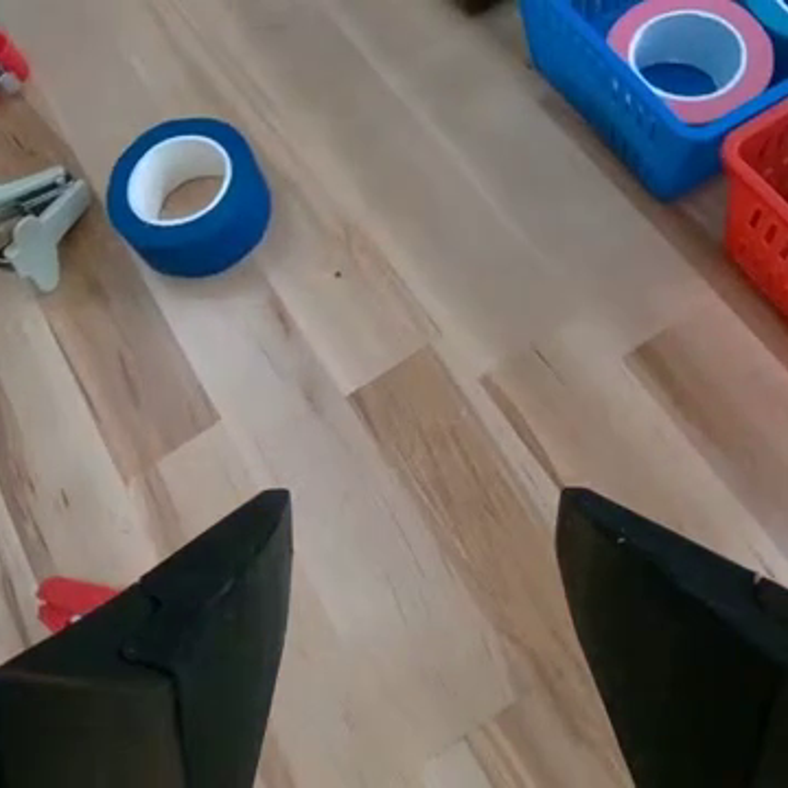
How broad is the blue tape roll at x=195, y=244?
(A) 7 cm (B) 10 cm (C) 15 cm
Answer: (A)
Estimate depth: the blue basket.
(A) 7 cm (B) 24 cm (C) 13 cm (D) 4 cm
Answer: (B)
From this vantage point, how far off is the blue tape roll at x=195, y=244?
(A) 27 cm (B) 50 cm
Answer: (A)
